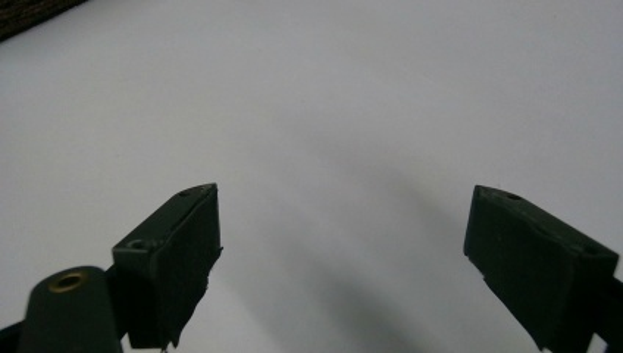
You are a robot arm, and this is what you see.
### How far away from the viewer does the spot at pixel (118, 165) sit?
199 mm

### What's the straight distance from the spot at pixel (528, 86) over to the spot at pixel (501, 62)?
25 mm

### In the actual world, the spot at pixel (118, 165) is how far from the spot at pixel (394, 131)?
173 mm

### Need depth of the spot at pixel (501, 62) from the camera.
218 mm

